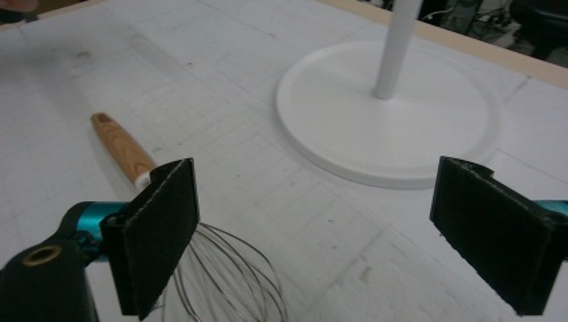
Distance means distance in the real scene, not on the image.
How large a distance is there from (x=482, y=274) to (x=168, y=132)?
0.850 ft

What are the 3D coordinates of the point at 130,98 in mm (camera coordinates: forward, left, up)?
(312, 165, 67)

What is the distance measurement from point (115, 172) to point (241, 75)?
0.167 m

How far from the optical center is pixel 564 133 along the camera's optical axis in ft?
0.811

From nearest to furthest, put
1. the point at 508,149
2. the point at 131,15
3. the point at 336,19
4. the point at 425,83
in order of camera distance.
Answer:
the point at 508,149, the point at 425,83, the point at 336,19, the point at 131,15

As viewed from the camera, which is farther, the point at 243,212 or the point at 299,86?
the point at 299,86

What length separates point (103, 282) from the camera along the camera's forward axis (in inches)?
7.11

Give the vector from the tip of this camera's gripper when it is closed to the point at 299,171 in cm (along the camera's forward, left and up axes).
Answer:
(12.1, -0.4, -0.2)

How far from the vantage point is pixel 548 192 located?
209 mm

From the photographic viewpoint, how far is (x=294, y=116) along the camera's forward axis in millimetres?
262

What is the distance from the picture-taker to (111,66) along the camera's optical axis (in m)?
0.359

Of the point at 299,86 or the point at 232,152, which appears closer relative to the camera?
the point at 232,152

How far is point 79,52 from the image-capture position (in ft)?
1.272

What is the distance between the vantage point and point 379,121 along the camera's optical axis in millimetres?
253

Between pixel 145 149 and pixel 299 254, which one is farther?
pixel 145 149

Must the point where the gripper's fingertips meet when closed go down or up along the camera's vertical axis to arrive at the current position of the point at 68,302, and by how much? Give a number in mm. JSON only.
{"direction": "down", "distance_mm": 17}

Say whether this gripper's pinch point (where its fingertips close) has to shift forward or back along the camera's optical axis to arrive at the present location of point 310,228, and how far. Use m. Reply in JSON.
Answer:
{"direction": "forward", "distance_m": 0.087}

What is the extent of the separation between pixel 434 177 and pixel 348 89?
12.2cm

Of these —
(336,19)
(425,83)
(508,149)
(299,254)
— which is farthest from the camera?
(336,19)

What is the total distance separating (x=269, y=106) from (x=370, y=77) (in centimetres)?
10.8

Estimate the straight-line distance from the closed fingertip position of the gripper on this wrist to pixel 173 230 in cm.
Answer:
5.2

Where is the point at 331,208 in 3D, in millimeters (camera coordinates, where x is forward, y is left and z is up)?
(209, -34, -34)

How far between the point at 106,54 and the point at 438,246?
0.432 metres

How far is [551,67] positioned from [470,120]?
166 mm

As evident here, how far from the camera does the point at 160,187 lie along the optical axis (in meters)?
0.077

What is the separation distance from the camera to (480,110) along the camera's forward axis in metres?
0.256

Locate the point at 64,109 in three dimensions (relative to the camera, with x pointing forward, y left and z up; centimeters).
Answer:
(30.4, 23.0, 5.4)
